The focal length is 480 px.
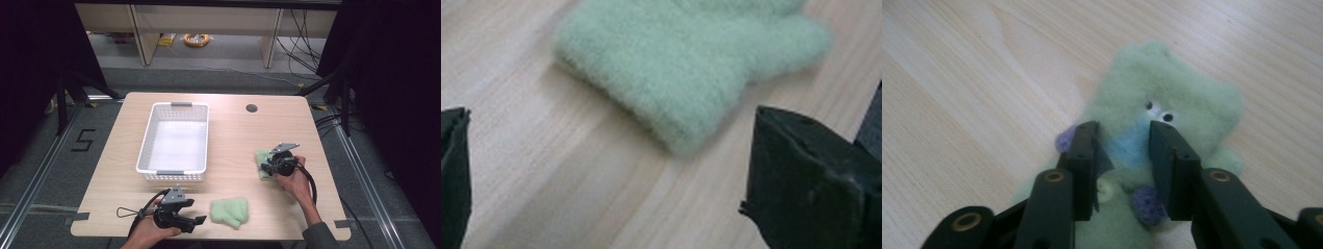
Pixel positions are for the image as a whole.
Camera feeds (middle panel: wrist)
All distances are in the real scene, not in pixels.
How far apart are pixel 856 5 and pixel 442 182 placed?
0.214 meters

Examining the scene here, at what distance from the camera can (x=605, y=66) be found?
0.154 metres

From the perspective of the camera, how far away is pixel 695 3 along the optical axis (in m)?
0.172

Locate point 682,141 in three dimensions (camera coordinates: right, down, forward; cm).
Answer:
(0.6, 0.5, 15.4)

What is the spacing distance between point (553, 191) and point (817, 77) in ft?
0.393

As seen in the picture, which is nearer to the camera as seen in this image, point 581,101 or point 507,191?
point 507,191

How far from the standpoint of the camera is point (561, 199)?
0.137 m

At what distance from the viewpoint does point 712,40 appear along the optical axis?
171mm

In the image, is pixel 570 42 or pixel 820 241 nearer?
pixel 820 241

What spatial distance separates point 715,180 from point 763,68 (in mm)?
46

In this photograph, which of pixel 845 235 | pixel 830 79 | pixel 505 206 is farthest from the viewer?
pixel 830 79

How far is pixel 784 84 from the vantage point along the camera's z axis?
0.194m

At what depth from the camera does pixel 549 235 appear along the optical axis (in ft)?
0.429

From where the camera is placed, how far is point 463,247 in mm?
120

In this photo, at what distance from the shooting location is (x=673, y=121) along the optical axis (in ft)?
0.495

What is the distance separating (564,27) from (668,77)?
0.038 metres

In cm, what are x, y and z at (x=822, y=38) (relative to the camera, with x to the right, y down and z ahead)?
(6.1, -3.4, 19.8)
